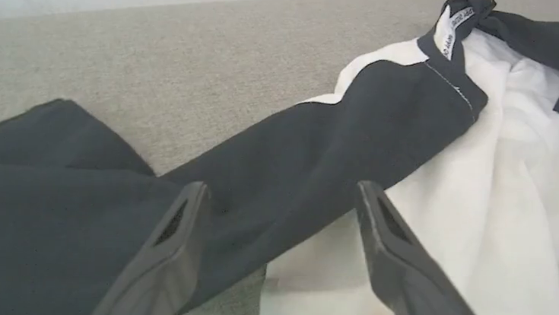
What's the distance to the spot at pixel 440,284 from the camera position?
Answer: around 6.9 cm
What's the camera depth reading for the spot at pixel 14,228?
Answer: around 15.9 cm
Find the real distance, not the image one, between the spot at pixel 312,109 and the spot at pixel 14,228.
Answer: around 15.5 cm
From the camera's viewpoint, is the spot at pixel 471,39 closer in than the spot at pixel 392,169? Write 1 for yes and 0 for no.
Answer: 0
